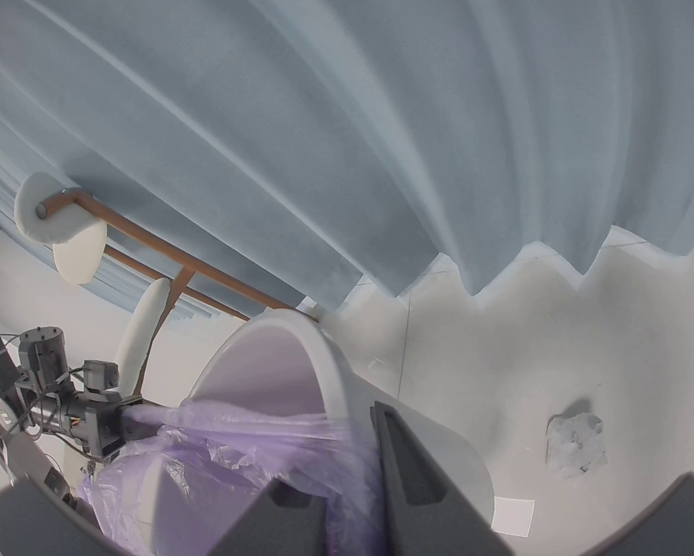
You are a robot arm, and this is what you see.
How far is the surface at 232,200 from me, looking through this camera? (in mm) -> Around 403 millimeters.
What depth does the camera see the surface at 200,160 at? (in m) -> Around 0.347 meters.
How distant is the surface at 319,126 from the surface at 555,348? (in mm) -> Around 495 millimeters.
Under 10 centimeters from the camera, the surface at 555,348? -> No.
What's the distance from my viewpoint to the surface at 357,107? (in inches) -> Around 11.2 inches.
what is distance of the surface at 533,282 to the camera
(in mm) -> Around 380 millimeters.
